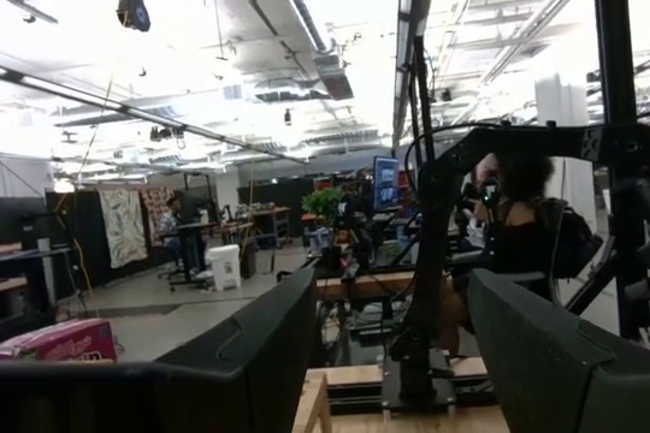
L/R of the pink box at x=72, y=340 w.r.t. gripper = Left.
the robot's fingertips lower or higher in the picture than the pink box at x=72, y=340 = Higher.
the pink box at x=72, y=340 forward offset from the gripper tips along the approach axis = 17.1 cm.
